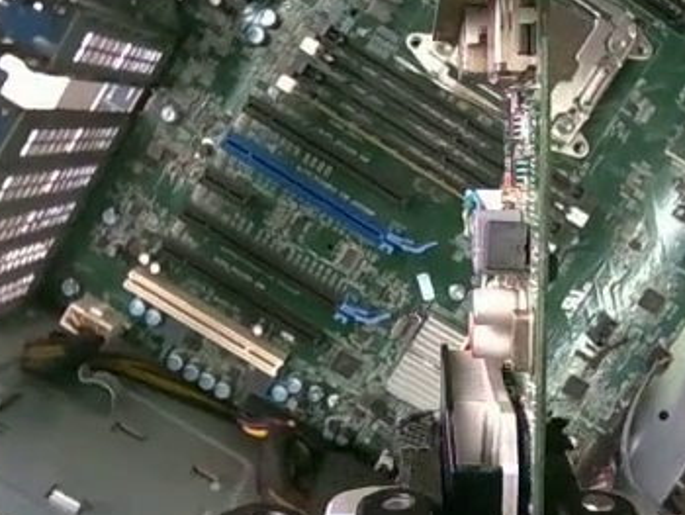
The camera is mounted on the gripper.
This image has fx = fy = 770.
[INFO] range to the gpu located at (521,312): 13.3 centimetres
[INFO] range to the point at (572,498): 11.4 centimetres
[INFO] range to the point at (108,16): 29.8 centimetres
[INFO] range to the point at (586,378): 38.4 centimetres
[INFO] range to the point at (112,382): 36.4 centimetres
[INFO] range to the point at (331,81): 36.5 centimetres
